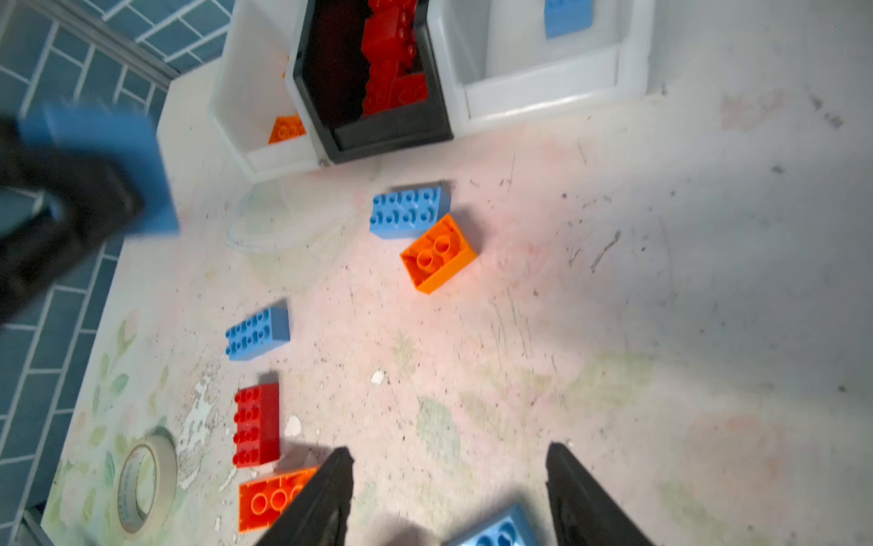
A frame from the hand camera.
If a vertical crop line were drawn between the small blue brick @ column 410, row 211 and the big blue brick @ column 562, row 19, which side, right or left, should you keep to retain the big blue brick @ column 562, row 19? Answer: right
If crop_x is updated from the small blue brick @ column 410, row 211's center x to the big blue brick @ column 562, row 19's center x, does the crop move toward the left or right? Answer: right
